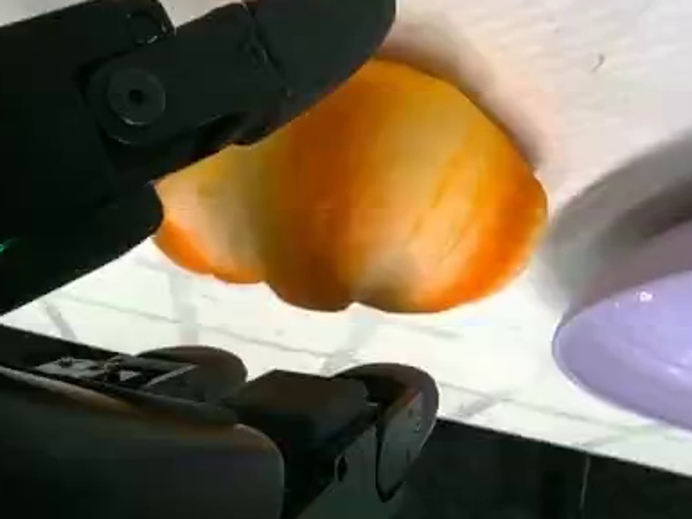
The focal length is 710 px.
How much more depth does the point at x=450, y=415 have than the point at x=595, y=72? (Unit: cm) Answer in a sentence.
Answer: The point at x=450, y=415 is farther by 31.6 cm.
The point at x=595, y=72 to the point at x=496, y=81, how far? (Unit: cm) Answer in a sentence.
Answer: That's roughly 1.9 cm.
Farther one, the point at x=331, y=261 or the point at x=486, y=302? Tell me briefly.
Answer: Looks like the point at x=486, y=302.
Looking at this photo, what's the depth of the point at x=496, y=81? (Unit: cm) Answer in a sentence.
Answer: The depth is 15.1 cm.
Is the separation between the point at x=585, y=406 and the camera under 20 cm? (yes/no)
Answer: no
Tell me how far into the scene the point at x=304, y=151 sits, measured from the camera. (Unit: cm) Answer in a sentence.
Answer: Its depth is about 13.2 cm.
